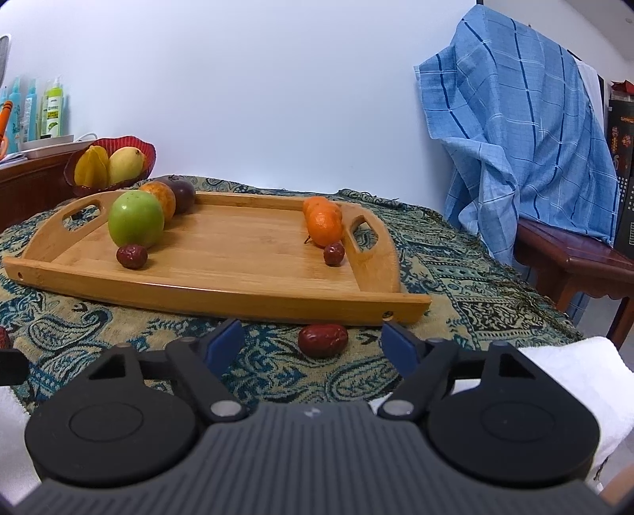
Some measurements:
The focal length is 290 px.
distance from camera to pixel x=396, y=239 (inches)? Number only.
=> 15.2
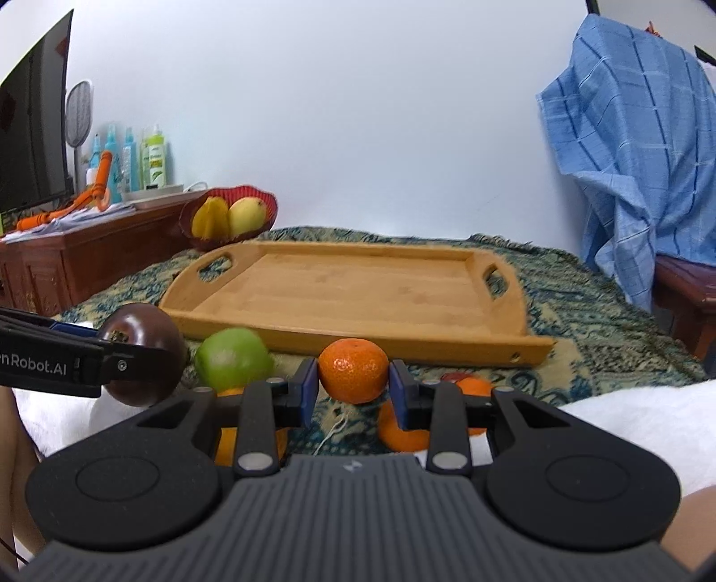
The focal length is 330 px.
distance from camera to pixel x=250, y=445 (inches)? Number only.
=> 2.5
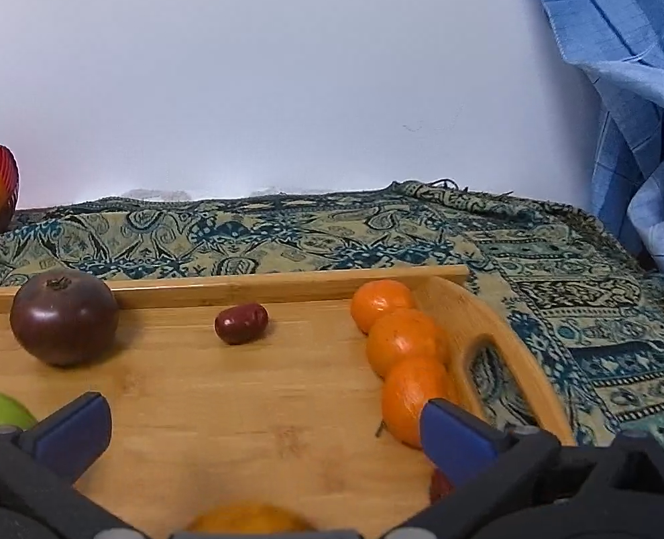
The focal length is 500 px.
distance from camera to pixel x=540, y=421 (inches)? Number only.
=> 8.0
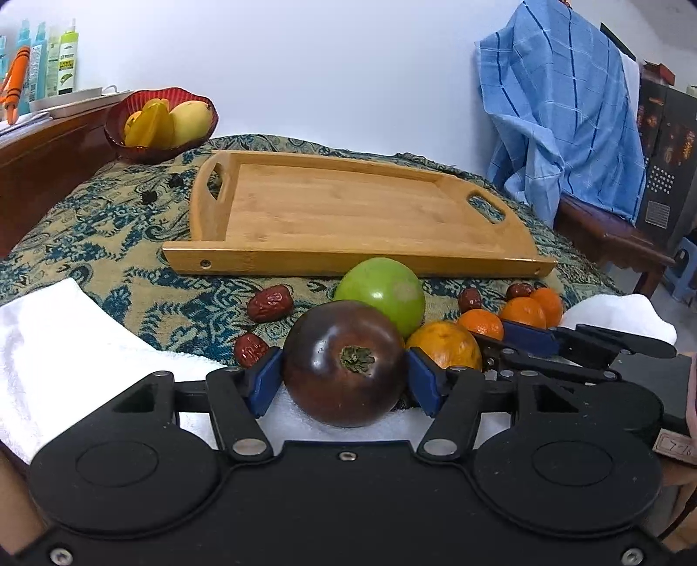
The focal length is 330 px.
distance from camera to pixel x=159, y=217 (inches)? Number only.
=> 11.1
